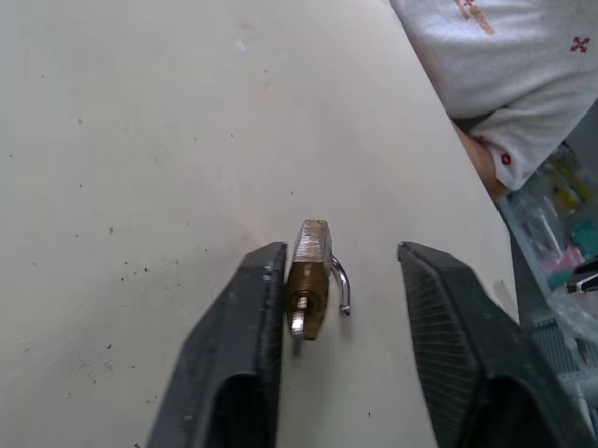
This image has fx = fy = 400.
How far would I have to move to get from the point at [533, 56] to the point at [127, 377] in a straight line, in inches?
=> around 28.0in
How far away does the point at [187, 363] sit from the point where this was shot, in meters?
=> around 0.072m
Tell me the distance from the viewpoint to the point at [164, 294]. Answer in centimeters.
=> around 8.9cm
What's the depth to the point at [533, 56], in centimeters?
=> around 59.6cm
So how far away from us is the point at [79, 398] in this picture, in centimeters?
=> around 7.3cm
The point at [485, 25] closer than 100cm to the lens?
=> yes
